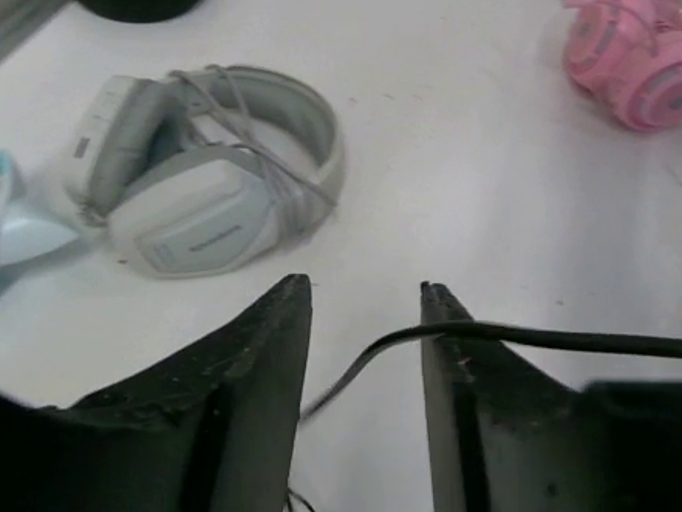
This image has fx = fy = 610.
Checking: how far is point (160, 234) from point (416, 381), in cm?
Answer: 20.6 cm or so.
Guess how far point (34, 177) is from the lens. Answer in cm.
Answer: Its depth is about 49.6 cm.
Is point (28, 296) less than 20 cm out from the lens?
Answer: No
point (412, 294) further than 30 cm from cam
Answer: Yes
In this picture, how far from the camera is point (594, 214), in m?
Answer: Approximately 0.545 m.
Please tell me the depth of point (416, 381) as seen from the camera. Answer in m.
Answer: 0.444 m.
